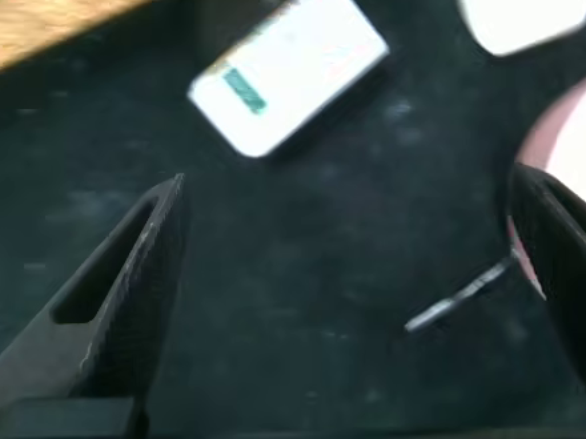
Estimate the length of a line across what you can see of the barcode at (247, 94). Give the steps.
Real size ≈ 2.2 cm
Endpoints: (227, 71), (261, 110)
Apparent size = √((261 − 227)² + (110 − 71)²) = 52 px
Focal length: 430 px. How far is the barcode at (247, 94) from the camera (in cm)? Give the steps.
Depth = focal length × real size ÷ apparent size = 430 × 2.2 ÷ 52 = 18.2 cm
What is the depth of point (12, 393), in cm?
6.2
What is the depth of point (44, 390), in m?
0.062
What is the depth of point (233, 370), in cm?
23.9
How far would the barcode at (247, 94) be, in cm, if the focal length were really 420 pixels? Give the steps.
Depth = focal length × real size ÷ apparent size = 420 × 2.2 ÷ 52 = 17.8 cm
